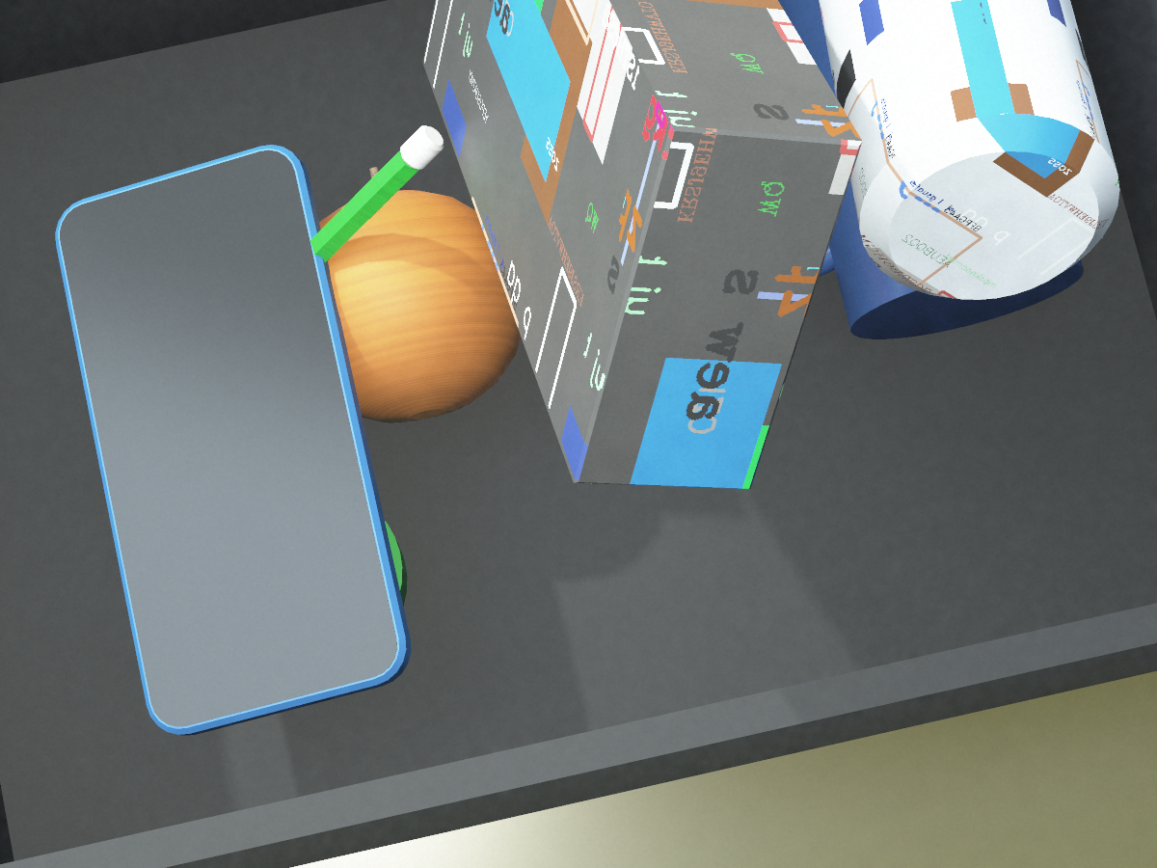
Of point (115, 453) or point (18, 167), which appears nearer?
point (115, 453)

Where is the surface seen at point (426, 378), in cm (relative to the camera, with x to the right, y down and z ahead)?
(-4.2, -1.5, 70.5)

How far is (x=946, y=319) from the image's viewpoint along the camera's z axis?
0.748 metres

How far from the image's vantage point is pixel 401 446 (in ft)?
2.486

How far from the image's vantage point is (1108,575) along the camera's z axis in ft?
2.456

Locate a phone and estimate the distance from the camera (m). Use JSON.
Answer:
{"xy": [230, 444], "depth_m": 0.694}

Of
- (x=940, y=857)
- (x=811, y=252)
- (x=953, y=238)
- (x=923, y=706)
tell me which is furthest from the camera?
(x=940, y=857)

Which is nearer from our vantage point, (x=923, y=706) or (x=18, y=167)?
(x=923, y=706)

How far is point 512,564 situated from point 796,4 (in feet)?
0.595

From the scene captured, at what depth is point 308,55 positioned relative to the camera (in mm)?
782

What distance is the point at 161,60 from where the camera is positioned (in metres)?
0.782

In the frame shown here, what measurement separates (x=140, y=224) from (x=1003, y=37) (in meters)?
0.250

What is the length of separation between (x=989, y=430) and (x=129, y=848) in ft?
0.941

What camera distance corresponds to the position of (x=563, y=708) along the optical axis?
0.742 metres

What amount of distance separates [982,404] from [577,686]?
14.6cm

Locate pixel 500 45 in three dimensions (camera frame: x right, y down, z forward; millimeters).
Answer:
(-19, -96, 635)

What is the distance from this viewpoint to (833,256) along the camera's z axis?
2.403ft

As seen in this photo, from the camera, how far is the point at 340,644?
678 millimetres
